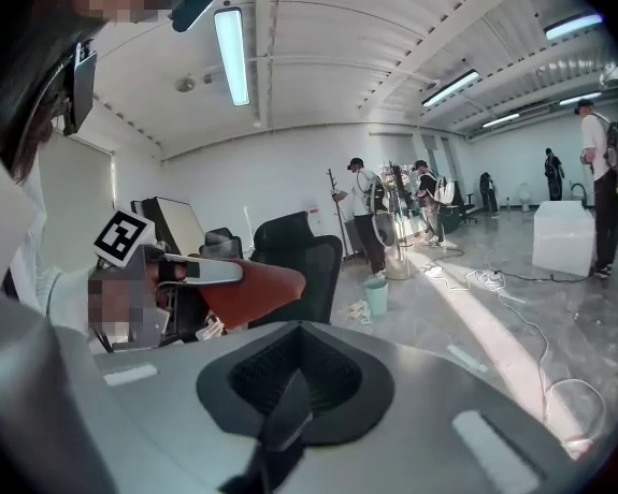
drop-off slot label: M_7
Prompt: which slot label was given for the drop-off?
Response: M_7

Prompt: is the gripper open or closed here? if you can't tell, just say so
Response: can't tell from this view

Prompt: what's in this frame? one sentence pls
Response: A wide fisheye view of a bright white-walled room with several people standing around, black office chairs, cables on the floor and a reddish-brown item held out at the left.

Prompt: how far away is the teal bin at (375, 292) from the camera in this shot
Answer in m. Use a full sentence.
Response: The camera is separated from the teal bin at (375, 292) by 1.39 metres.

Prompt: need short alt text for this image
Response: Fisheye view of people in a workspace

